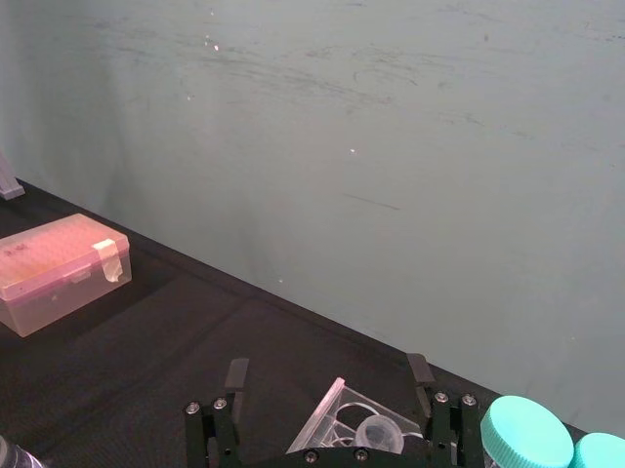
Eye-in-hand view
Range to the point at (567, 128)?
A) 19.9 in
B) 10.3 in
A
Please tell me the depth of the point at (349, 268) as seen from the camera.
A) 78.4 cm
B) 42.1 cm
A
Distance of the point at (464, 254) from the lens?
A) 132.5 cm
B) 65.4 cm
B
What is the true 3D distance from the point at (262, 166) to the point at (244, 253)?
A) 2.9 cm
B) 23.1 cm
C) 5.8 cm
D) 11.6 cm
B
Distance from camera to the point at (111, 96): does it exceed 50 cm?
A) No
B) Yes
B
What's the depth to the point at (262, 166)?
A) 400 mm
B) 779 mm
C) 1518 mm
B
